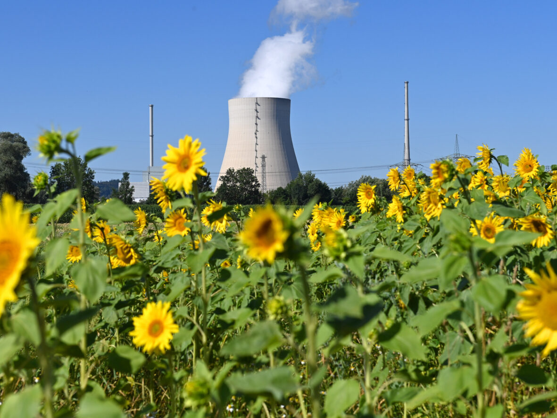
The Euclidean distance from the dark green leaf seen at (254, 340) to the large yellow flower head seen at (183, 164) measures 1.8 ft.
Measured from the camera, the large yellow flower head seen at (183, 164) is 7.0 ft away.
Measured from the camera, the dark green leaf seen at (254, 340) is 6.4 ft away.
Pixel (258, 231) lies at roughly 6.3 ft from the camera.
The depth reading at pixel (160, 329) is 6.9 ft.
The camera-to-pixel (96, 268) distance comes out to 6.5 ft.
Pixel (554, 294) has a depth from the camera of 6.5 ft.
